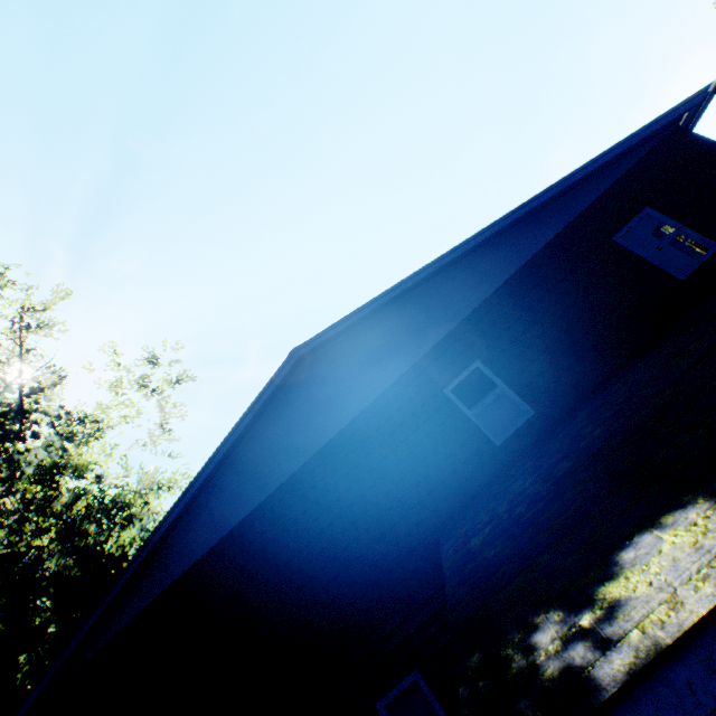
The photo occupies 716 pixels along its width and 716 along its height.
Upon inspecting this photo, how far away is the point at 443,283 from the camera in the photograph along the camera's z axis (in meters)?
8.84

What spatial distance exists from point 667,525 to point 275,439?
25.0 ft

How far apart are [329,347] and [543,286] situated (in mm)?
5227

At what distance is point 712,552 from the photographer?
2355 mm

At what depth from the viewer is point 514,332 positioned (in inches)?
313

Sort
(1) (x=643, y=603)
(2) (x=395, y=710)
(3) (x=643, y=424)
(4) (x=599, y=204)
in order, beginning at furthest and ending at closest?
(2) (x=395, y=710)
(4) (x=599, y=204)
(3) (x=643, y=424)
(1) (x=643, y=603)

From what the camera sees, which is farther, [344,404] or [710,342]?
[344,404]

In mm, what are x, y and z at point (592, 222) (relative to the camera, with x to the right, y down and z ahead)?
(5350, -3103, 8172)

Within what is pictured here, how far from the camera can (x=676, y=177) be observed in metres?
7.91

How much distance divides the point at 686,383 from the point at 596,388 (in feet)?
8.57

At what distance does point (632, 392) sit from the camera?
225 inches

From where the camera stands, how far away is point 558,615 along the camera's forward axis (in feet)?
9.53

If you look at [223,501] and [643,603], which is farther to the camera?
[223,501]

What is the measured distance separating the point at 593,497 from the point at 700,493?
124 cm

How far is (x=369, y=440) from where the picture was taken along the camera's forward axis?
8211 mm

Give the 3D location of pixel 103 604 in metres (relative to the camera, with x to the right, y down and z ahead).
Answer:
(-5.99, 5.81, 8.43)

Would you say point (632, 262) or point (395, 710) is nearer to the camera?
point (632, 262)

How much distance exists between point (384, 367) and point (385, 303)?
5.06 feet

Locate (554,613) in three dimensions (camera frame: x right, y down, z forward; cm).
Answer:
(162, 211, 296)

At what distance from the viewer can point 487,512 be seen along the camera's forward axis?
20.0ft

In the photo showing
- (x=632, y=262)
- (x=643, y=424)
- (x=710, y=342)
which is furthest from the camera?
(x=632, y=262)

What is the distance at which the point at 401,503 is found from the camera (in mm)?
7598

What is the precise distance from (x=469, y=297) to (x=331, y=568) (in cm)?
682
